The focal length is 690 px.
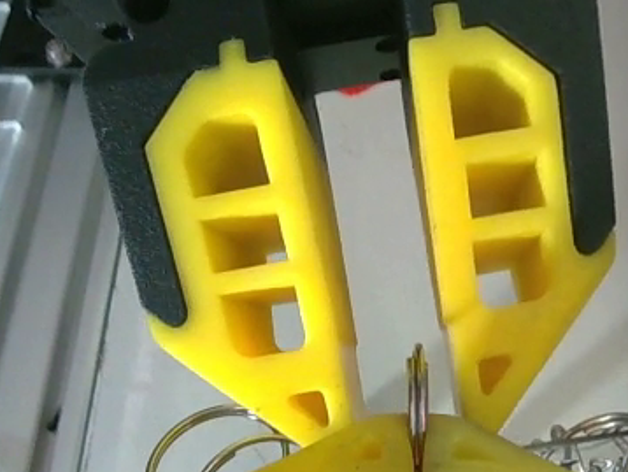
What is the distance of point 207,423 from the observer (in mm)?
304

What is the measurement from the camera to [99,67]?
3.90 inches

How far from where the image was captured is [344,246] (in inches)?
13.08

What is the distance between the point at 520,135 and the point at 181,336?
56 mm

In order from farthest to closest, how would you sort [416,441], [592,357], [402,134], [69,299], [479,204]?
[402,134] > [69,299] > [592,357] > [479,204] > [416,441]

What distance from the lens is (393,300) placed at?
0.32 m

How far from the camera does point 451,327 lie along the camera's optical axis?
9.7 cm

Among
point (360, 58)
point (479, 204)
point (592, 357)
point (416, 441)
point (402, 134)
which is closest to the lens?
point (416, 441)

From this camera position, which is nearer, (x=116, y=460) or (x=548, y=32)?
(x=548, y=32)

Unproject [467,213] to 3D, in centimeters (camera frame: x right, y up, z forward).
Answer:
(2.2, 0.3, 9.5)

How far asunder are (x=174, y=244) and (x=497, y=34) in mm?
54

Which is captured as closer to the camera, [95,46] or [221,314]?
[221,314]

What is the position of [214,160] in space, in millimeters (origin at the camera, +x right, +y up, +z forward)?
(-14, 11, 104)

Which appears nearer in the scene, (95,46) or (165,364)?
(95,46)

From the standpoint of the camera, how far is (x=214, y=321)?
0.10m

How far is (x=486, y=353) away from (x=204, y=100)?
53 millimetres

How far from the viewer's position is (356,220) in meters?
0.34

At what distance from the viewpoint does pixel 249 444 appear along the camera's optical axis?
29.8 centimetres

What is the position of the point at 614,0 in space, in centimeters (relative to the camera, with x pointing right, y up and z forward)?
(17.9, 14.0, 38.5)

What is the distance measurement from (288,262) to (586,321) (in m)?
0.25

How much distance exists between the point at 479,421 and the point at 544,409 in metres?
0.21

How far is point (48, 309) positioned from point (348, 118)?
0.558 feet

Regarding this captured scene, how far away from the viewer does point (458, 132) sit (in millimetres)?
104
